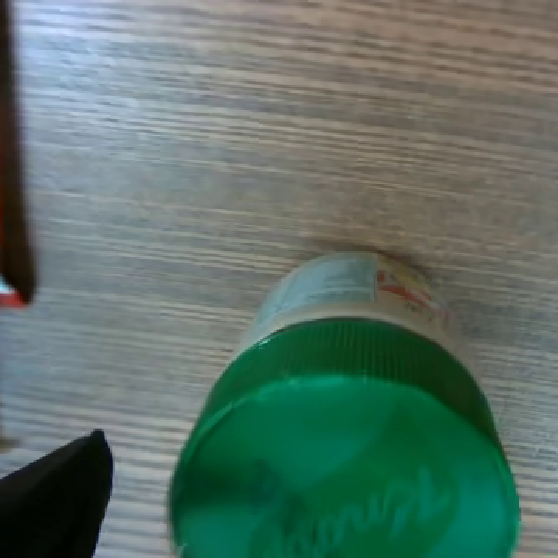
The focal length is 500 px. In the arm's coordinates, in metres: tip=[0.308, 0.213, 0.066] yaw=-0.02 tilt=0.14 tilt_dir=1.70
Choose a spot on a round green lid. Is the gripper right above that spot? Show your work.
Round green lid: at (343, 462)
Spot straight below the gripper: (352, 462)
Offset right in the picture ≈ -0.001 m
Offset up in the picture ≈ 0.008 m
Picture right, in the arm's axes = (cos(yaw), sin(yaw)) = (cos(-0.02), sin(-0.02)) = (1.000, -0.020)
Picture up, in the arm's axes = (-sin(yaw), cos(yaw)) = (0.020, 1.000)
Move = offset right × picture right + offset up × picture up = -0.001 × (1.000, -0.020) + 0.008 × (0.020, 1.000) = (-0.001, 0.008) m
Target = tip + move = (0.308, 0.213) + (-0.001, 0.008) = (0.307, 0.221) m
Distance to move = √((-0.001)² + 0.008²) = 0.008 m
Lined up (within 0.02 m)? 0.008 < 0.02, so yes
